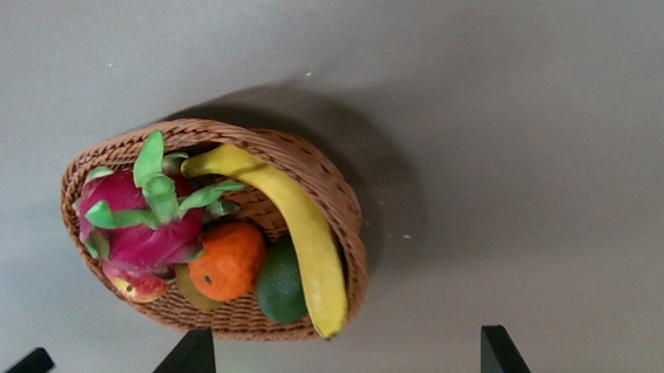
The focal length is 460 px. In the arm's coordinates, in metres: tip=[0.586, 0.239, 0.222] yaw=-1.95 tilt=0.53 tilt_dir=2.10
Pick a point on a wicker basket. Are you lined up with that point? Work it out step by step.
Wicker basket: at (238, 320)
Where the gripper would land: (460, 108)
Error right in the picture ≈ -0.210 m
Error up in the picture ≈ -0.251 m
Picture right, in the arm's axes = (cos(yaw), sin(yaw)) = (cos(-1.95), sin(-1.95)) = (-0.370, -0.929)
Picture up, in the arm's axes = (-sin(yaw), cos(yaw)) = (0.929, -0.370)
Move = error right * picture right + error up * picture up = -0.210 * (-0.370, -0.929) + (-0.251) * (0.929, -0.370) = (-0.155, 0.288) m
Goal = tip + move = (0.586, 0.239) + (-0.155, 0.288) = (0.431, 0.527) m
Length of the move = sqrt((-0.155)^2 + 0.288^2) = 0.327 m
Lined up (within 0.02 m)? 0.327 >= 0.02, so no
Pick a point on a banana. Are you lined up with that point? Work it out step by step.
Banana: at (322, 273)
Where the gripper would land: (460, 108)
Error right in the picture ≈ -0.088 m
Error up in the picture ≈ -0.122 m
Picture right, in the arm's axes = (cos(yaw), sin(yaw)) = (cos(-1.95), sin(-1.95)) = (-0.370, -0.929)
Picture up, in the arm's axes = (-sin(yaw), cos(yaw)) = (0.929, -0.370)
Move = error right * picture right + error up * picture up = -0.088 * (-0.370, -0.929) + (-0.122) * (0.929, -0.370) = (-0.081, 0.127) m
Goal = tip + move = (0.586, 0.239) + (-0.081, 0.127) = (0.505, 0.366) m
Length of the move = sqrt((-0.081)^2 + 0.127^2) = 0.151 m
Lined up (within 0.02 m)? 0.151 >= 0.02, so no
